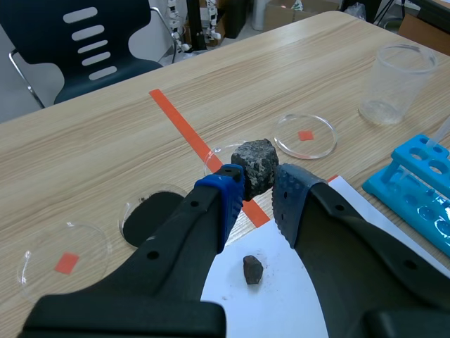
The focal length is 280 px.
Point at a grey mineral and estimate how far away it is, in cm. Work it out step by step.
Position in the image: (254, 165)
Endpoints: (248, 141), (266, 191)
Size in the image = sqrt((266 - 248)^2 + (191 - 141)^2) = 53 px
Physical size ≈ 3.2 cm
Depth = focal length * physical size / size in the image = 280 * 3.2 / 53 = 16.9 cm
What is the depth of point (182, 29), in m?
1.86
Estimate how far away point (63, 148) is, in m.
0.41
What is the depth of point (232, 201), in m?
0.13
